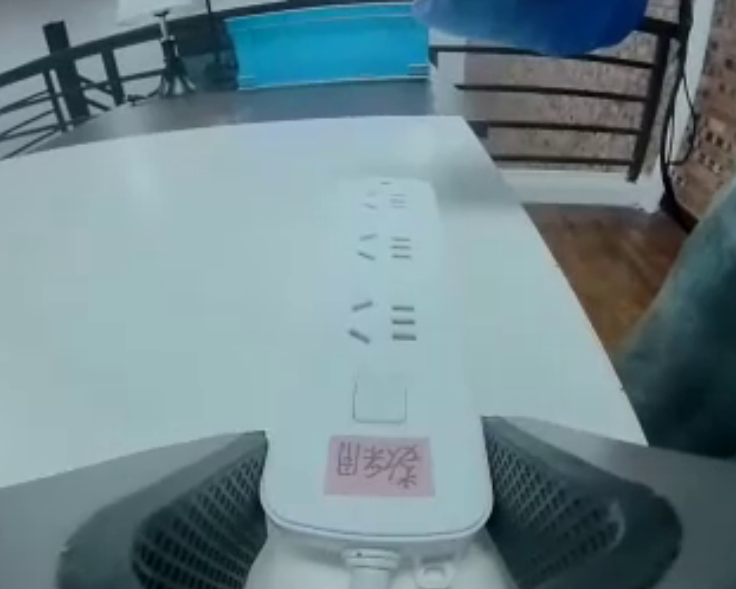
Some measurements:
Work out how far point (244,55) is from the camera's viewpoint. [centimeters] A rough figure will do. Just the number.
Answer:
59
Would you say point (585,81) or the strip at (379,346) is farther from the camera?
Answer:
point (585,81)
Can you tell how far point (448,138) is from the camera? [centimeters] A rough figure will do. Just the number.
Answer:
33
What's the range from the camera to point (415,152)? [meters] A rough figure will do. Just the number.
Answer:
0.31
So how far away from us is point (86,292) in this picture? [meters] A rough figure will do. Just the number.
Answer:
0.18
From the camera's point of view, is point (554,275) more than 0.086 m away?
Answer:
Yes.
